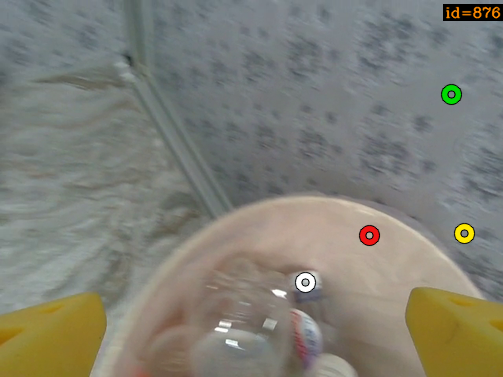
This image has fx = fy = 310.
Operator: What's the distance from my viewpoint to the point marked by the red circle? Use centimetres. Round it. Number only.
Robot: 24
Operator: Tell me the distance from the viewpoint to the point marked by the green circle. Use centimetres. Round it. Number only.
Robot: 19
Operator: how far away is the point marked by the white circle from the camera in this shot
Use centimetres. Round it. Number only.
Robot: 33
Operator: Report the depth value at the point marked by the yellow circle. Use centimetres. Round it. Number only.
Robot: 22
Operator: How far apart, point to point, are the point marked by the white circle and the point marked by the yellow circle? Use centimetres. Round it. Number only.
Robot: 16
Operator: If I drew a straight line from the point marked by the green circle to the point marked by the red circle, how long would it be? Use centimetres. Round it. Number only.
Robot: 11
